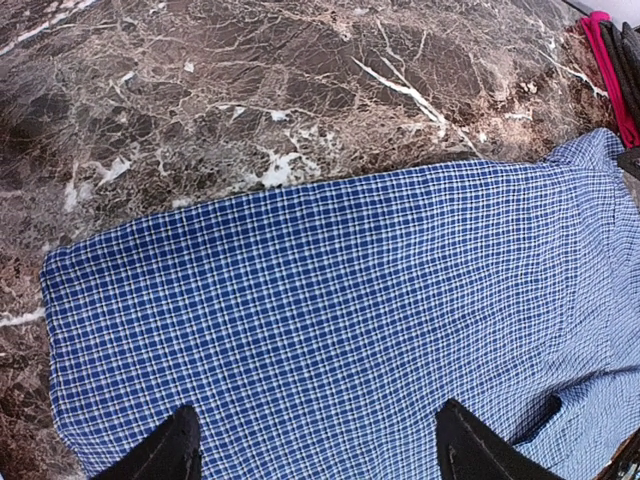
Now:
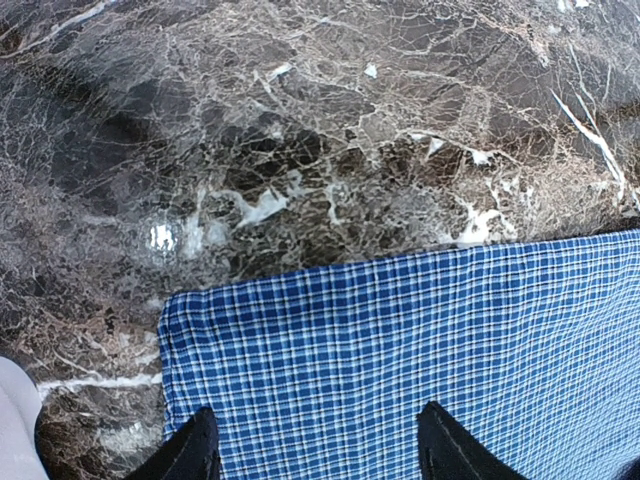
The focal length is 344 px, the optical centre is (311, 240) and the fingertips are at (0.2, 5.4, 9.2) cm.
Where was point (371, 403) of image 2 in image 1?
[201, 325]
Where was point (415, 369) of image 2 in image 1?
[233, 294]
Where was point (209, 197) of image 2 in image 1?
[80, 167]
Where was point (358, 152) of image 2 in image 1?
[179, 124]
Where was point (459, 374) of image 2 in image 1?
[276, 298]
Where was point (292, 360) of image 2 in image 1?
[132, 291]
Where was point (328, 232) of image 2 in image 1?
[159, 181]
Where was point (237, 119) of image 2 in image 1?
[98, 113]
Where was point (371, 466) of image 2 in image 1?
[216, 388]
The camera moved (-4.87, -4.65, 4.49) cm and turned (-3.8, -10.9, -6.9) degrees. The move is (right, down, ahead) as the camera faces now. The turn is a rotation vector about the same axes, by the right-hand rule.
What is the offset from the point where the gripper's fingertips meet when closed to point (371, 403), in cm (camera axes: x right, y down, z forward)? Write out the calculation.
In image 1: (201, 325)
Lens distortion: too large to triangulate
Depth ≈ 13.2 cm
Right of the camera ≈ 2.5 cm
Down from the camera ≈ 6.8 cm
Offset = (right, down, depth) − fingertips = (2.5, 6.8, 13.2) − (0.2, 5.4, 9.2) = (2.3, 1.4, 4.0) cm
Between the fingers? no
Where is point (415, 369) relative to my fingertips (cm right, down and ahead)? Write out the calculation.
In image 1: (233, 294)
Lens distortion: too large to triangulate
Depth ≈ 13.4 cm
Right of the camera ≈ 4.4 cm
Down from the camera ≈ 5.4 cm
Offset = (right, down, depth) − fingertips = (4.4, 5.4, 13.4) − (0.2, 5.4, 9.2) = (4.2, 0.0, 4.2) cm
Between the fingers? no
